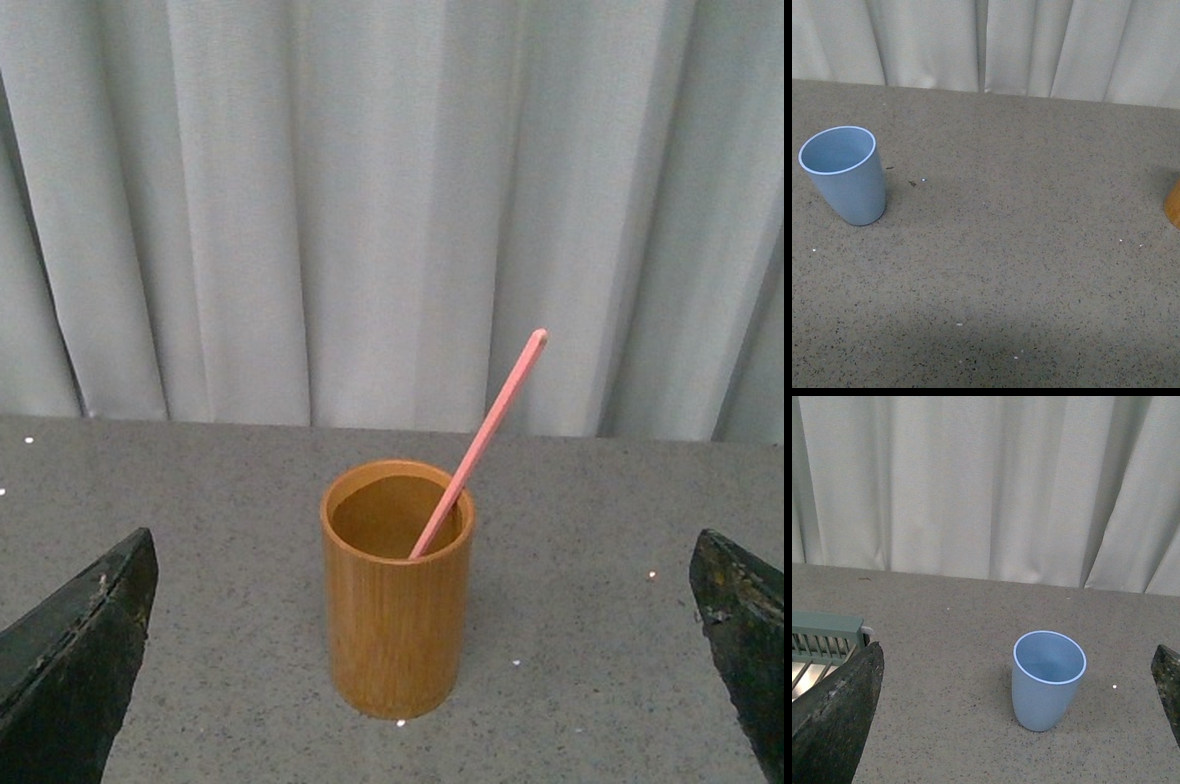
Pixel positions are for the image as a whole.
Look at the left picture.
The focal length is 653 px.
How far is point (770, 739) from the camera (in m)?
0.084
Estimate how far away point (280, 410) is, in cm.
63.3
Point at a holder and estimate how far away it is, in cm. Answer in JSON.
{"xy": [397, 592], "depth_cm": 32.2}
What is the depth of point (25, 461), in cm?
58.8
